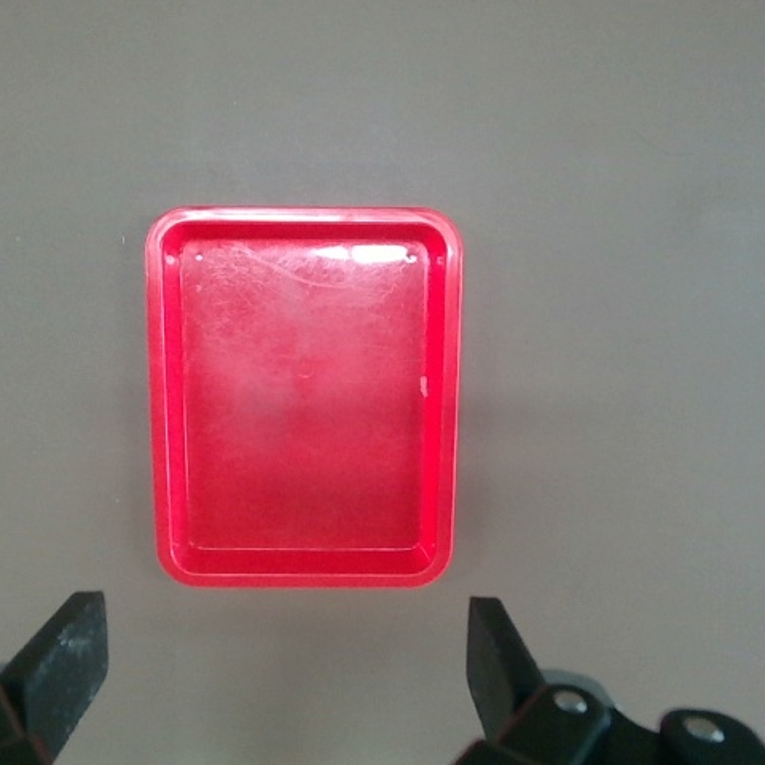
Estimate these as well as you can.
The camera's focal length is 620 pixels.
The forward distance from the fingertips along the gripper's axis to the red tray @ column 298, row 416 is 40 cm.
